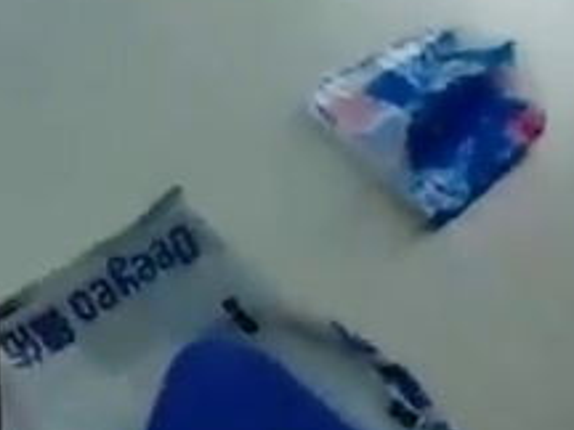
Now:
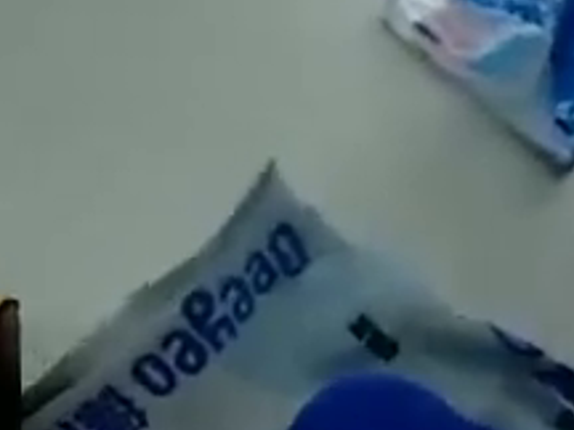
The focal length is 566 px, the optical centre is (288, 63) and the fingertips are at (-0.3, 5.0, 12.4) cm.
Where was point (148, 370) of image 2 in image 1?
[79, 302]
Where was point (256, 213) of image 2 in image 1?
[163, 216]
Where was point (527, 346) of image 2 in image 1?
[363, 343]
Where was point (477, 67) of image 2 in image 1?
[362, 142]
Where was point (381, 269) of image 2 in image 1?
[250, 268]
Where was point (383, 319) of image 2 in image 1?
[247, 303]
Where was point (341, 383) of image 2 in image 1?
[206, 343]
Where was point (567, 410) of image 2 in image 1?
[396, 398]
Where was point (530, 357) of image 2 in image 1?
[366, 352]
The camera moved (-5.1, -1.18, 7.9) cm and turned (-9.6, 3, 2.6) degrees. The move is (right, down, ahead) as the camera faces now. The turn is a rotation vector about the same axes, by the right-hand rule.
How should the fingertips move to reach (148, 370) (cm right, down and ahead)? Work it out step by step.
Match in image 1: (79, 302)
Lens distortion: large, but it mostly cancels out here
Without the rotation = (79, 302) rotated by (9.6, -3, -2.6) degrees = (66, 210)
Disparity in y = 210 − 370 = -160 px
Pixels from centre = 210 − 63 = 147 px
Depth = (focal length × move down − pixels from centre × move ahead) ÷ disparity = (566 × (-1.18) − 147 × 7.9) ÷ (-160) = (-667.88 − 1161.3) ÷ (-160) = -1829.18 ÷ (-160) = 11.4 cm
Right of the camera ≈ -3.2 cm
Down from the camera ≈ 7.1 cm
From the fingertips = (right, down, depth) − fingertips = (-3.2, 7.1, 11.4) − (-0.3, 5.0, 12.4) = (-2.9, 2.1, -1.0) cm
Would the fingertips close on that exact spot? no
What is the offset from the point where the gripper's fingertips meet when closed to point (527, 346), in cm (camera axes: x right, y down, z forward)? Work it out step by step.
Match in image 1: (363, 343)
Lens distortion: too large to triangulate
Depth by eye ≈ 14.7 cm
Right of the camera ≈ 7.4 cm
Down from the camera ≈ 8.7 cm
From the fingertips = (right, down, depth) − fingertips = (7.4, 8.7, 14.7) − (-0.3, 5.0, 12.4) = (7.7, 3.7, 2.3) cm
Would the fingertips close on that exact spot? no
